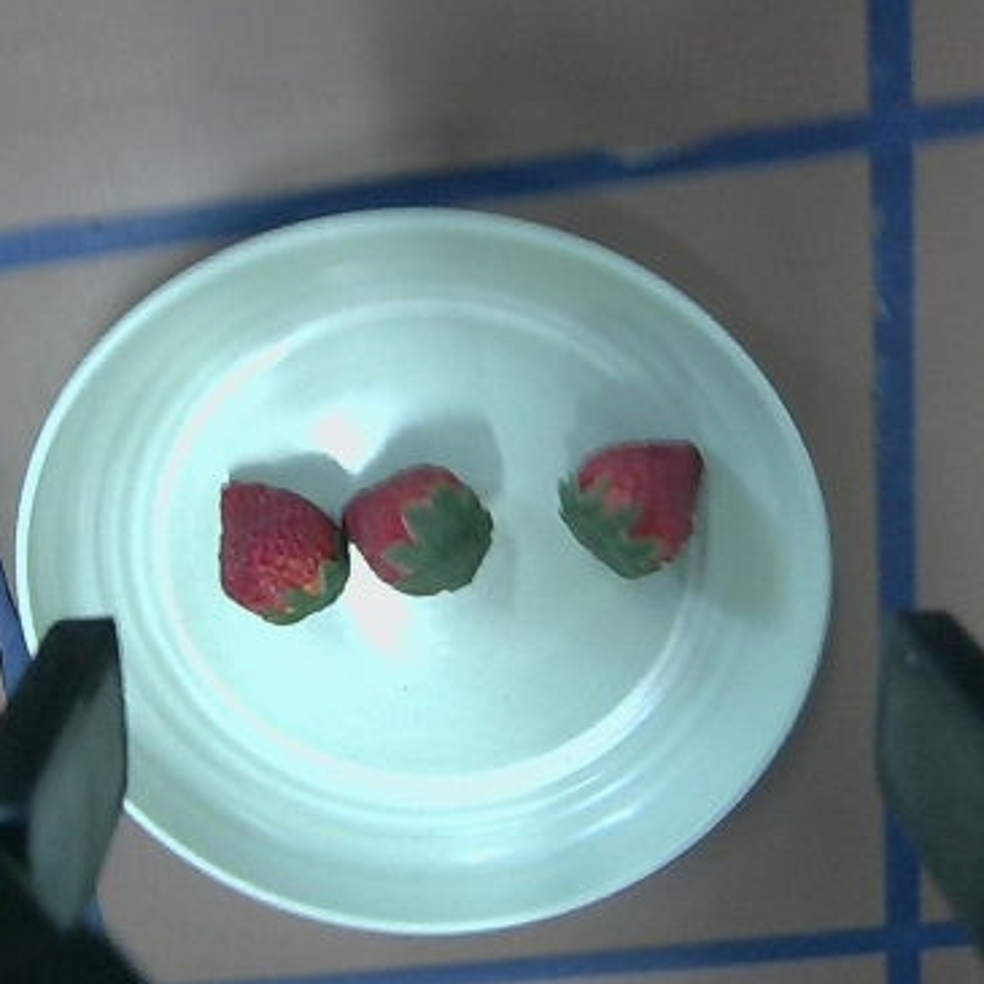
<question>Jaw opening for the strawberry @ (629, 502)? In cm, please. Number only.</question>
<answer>3.1</answer>
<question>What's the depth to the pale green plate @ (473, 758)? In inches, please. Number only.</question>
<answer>13.5</answer>
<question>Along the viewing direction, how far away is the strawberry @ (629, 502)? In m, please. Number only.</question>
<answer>0.289</answer>
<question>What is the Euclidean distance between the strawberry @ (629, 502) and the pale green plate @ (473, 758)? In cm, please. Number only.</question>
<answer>9.9</answer>
